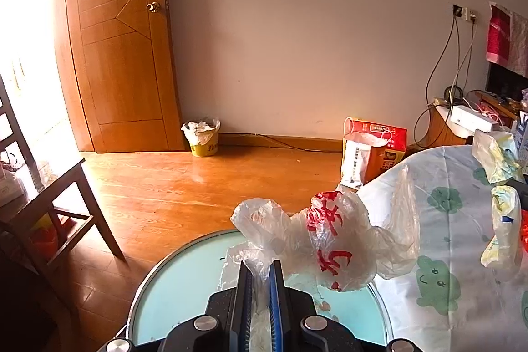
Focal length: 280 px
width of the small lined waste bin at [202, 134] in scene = 18.9 cm
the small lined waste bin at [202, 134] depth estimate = 164.1 cm
